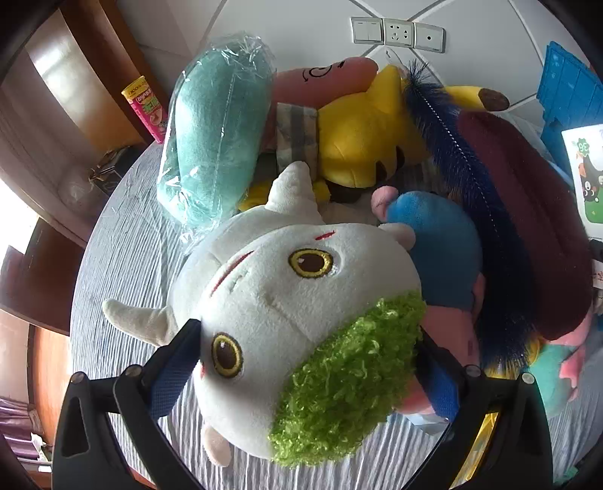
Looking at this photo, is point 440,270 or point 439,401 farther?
point 440,270

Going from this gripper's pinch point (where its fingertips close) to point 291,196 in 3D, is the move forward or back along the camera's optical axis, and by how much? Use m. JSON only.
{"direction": "forward", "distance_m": 0.028}

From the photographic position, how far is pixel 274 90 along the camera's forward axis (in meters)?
0.228

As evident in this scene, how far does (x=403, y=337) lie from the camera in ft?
0.273

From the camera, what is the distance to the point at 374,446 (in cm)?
17.2

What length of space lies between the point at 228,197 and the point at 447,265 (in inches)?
7.43

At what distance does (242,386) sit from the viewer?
82 millimetres

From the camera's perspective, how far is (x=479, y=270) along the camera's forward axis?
13.5 centimetres

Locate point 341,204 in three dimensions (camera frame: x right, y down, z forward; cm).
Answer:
(4.8, -6.4, 28.4)

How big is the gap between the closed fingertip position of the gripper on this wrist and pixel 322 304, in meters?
0.047

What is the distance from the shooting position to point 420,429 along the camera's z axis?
16.9cm

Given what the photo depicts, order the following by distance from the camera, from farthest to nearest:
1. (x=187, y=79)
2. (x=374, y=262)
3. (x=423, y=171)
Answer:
(x=423, y=171) → (x=187, y=79) → (x=374, y=262)

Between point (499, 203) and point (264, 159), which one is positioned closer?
point (499, 203)

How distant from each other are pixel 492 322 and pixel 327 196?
21.3cm

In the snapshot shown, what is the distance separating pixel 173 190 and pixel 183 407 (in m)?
0.257

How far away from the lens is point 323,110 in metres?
0.211

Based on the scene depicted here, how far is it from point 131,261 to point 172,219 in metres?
0.167

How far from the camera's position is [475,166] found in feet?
0.449

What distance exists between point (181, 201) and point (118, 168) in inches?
24.13

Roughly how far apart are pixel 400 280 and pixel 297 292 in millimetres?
46

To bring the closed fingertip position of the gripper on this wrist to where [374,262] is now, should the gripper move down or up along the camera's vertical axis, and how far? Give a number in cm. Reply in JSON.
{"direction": "up", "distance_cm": 3.2}

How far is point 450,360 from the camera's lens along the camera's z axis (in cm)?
7.4

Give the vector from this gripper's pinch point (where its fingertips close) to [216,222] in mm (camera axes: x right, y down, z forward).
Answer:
(-86, -69, 91)

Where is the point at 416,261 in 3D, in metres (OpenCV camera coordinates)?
(0.074, 0.003, 0.142)

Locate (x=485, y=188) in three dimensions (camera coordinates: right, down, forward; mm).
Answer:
(137, -51, 131)

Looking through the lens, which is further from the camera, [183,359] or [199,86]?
[199,86]

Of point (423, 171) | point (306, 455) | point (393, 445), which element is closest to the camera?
point (306, 455)
